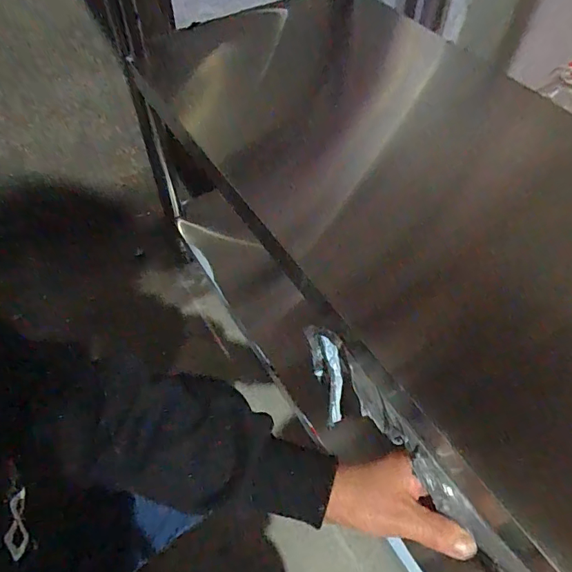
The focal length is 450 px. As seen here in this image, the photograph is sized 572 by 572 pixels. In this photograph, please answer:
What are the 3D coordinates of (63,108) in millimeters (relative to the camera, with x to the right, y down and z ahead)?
(-392, -312, 785)

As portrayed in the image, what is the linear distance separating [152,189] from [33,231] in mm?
264

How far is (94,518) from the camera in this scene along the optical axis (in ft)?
1.67

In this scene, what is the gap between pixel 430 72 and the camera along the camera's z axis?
1.18 meters

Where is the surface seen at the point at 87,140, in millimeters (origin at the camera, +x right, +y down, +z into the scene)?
(-374, -274, 841)

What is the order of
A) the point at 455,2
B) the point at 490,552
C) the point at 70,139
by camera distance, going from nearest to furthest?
the point at 490,552
the point at 70,139
the point at 455,2

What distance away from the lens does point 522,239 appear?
27.86 inches

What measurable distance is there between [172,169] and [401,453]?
0.66 metres

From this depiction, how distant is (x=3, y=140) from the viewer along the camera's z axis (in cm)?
78.2

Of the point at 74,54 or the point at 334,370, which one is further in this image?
the point at 74,54

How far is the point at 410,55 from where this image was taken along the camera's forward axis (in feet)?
3.92

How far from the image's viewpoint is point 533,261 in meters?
0.71

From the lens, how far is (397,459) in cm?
33.2

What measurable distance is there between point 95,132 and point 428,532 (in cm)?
82.2

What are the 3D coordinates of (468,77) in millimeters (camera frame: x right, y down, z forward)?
(473, -540, 1173)

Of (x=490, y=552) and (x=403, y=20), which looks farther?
(x=403, y=20)

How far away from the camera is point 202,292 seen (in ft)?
3.02

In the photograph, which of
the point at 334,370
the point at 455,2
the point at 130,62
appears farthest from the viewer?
the point at 455,2

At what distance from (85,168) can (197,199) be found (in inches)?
8.79

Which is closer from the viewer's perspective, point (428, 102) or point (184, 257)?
point (184, 257)

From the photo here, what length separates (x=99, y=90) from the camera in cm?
77.1

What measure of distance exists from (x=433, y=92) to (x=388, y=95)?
0.409 ft

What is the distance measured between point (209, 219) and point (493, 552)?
821mm
